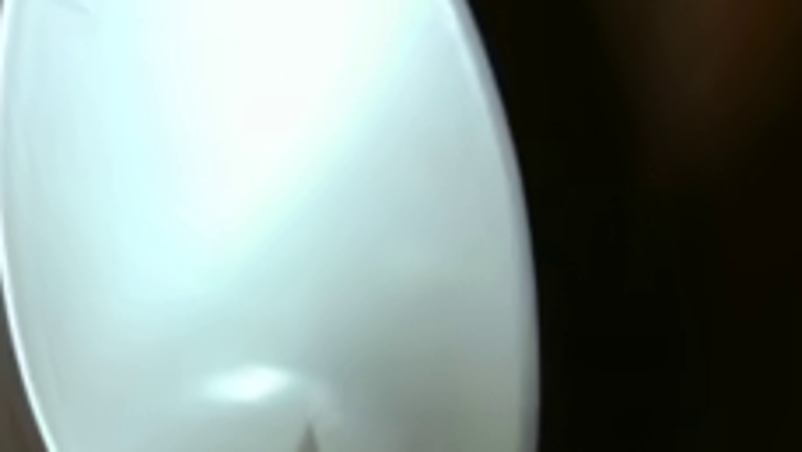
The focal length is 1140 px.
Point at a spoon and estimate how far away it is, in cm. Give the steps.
Position in the image: (267, 271)
Edge pixels: (33, 405), (529, 281)
Span in the image = √((529 − 33)² + (405 − 281)²) = 511 px
Physical span ≈ 3.8 cm
Distance = focal length × physical span ÷ span in the image = 1140 × 3.8 ÷ 511 = 8.5 cm
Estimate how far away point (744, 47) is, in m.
0.07
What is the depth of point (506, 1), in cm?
7.3
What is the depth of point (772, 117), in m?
0.08
